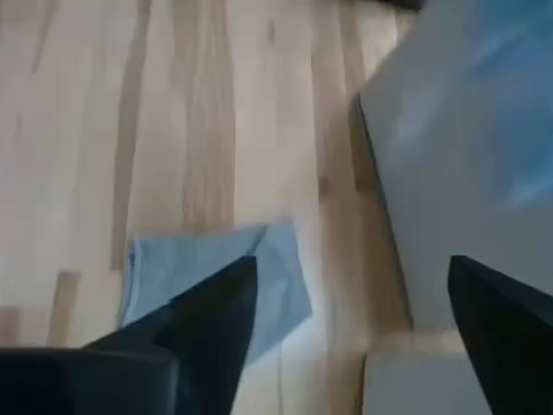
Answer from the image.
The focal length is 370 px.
In this image, the depth of the surface at [517, 271] is roughly 9.8 inches.
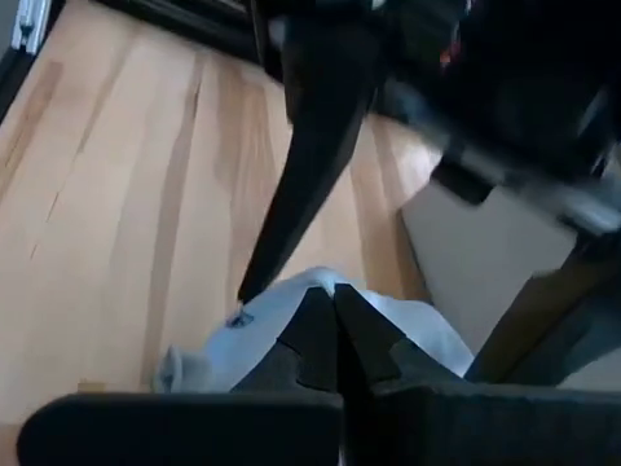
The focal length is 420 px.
In this image, the depth of the surface at [215, 285] is roughly 12.4 inches.
